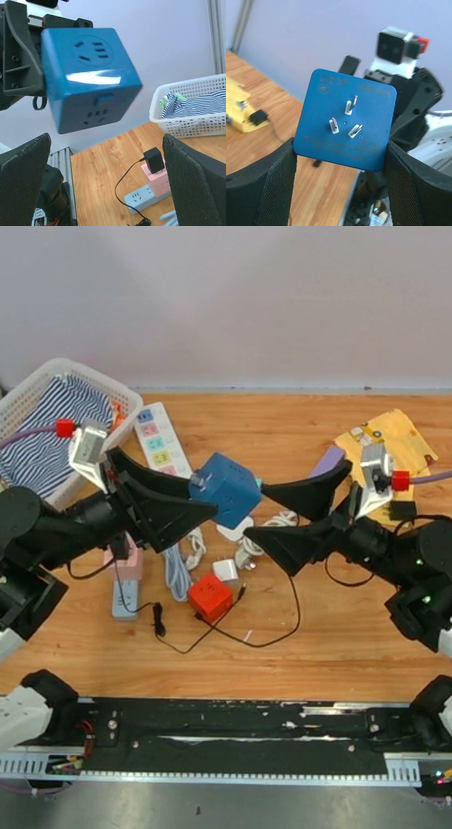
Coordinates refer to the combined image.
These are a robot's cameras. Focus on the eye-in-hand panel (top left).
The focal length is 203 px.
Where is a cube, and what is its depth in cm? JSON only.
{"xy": [90, 75], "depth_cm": 13.4}
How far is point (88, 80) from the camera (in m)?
0.132
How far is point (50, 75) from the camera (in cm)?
14.2
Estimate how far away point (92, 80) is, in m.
0.132
